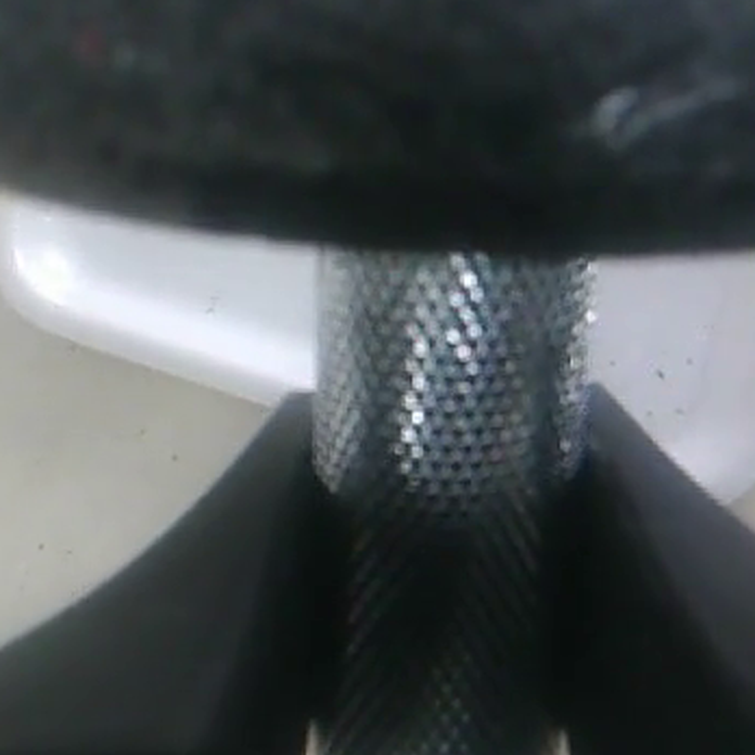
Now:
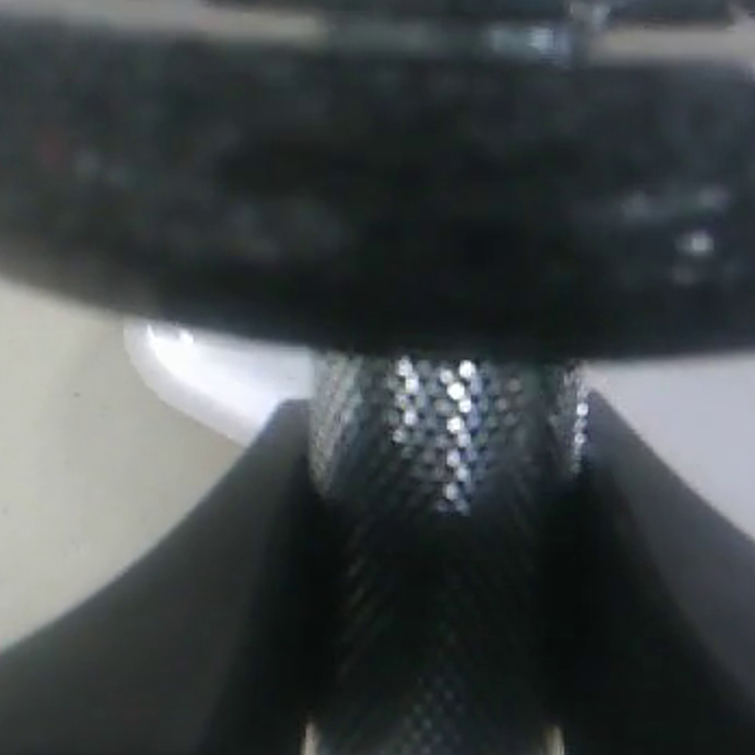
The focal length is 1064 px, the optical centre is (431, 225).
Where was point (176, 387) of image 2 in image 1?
[57, 318]
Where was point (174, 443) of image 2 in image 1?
[63, 375]
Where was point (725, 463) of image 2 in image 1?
[624, 301]
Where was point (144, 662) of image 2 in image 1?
on the gripper
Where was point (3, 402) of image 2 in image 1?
out of view
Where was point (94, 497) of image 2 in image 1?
out of view
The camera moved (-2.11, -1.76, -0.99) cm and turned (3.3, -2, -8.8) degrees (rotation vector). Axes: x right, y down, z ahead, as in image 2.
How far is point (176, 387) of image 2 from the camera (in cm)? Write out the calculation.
In image 1: (57, 318)
Lens distortion: small
Corrected for the turn = (57, 318) rotated by (-3.3, 2, 8.8) degrees = (82, 323)
Shift in x = 82 - 176 = -94 px
Pixels from centre = 82 - 431 = -349 px
Depth = (focal length × move right - pixels from centre × move ahead) / shift = (1064 × (-2.11) - (-349) × (-0.99)) / (-94) = (-2245.04 - 345.51) / (-94) = -2590.55 / (-94) = 27.6 cm
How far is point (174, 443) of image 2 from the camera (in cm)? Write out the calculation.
In image 1: (63, 375)
Lens distortion: small
Corrected for the turn = (63, 375) rotated by (-3.3, 2, 8.8) degrees = (78, 380)
Shift in x = 78 - 174 = -96 px
Pixels from centre = 78 - 431 = -353 px
Depth = (focal length × move right - pixels from centre × move ahead) / shift = (1064 × (-2.11) - (-353) × (-0.99)) / (-96) = (-2245.04 - 349.47) / (-96) = -2594.51 / (-96) = 27.0 cm
